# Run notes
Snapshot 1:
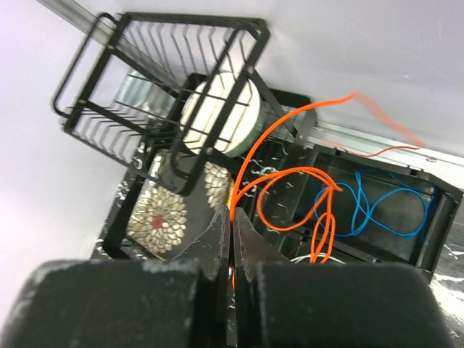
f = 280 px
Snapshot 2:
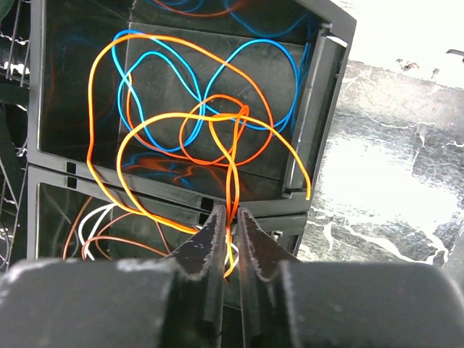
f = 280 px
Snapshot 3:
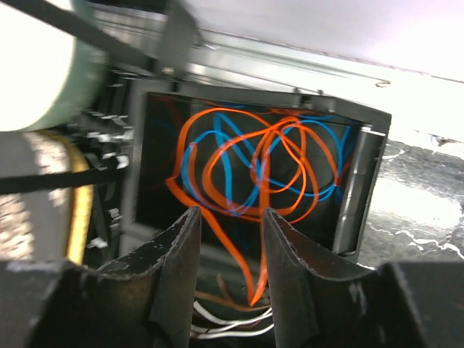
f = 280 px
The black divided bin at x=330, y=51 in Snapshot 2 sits 0.162 m from the camera.
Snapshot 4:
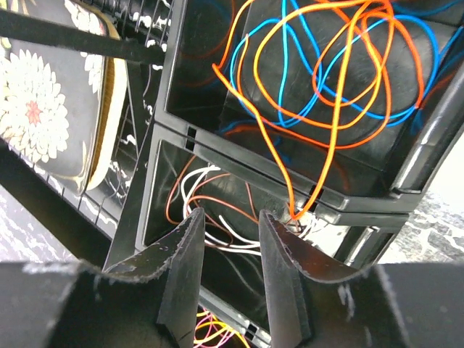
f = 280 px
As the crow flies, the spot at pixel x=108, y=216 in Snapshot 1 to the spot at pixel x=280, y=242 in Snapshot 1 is 0.460 m.
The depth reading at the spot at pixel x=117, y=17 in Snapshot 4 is 0.294 m.
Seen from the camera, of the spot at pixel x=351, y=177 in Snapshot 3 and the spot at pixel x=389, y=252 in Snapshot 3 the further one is the spot at pixel x=389, y=252 in Snapshot 3.
